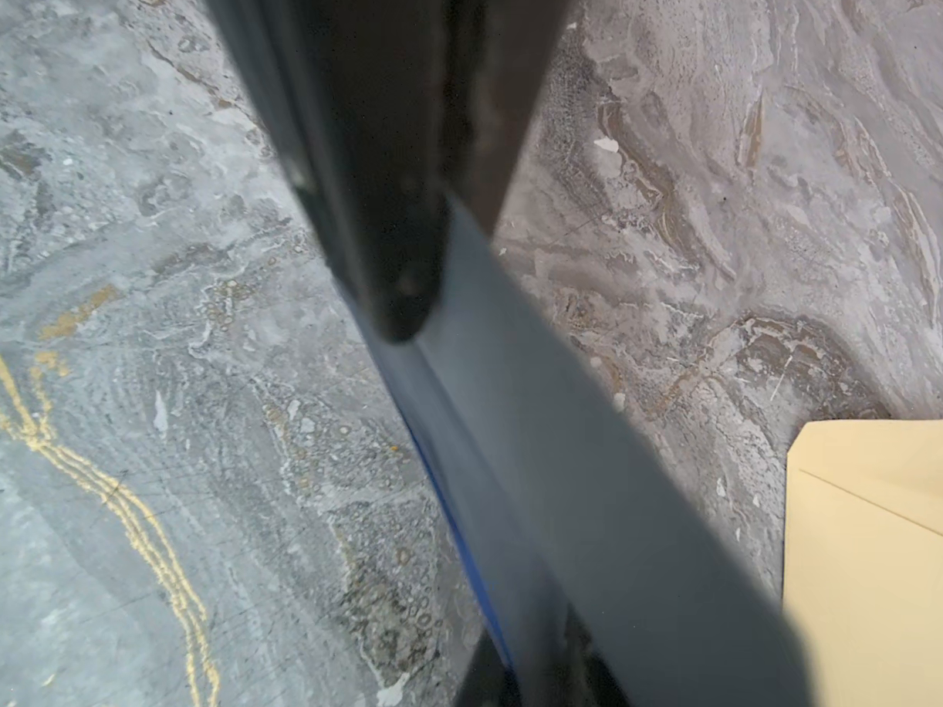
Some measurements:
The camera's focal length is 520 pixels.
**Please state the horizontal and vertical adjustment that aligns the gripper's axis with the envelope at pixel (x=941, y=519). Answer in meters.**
0.205 m to the right, 0.116 m down

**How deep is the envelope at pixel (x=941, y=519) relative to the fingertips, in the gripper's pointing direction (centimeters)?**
14.1 cm

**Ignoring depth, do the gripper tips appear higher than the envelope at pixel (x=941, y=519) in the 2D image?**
no

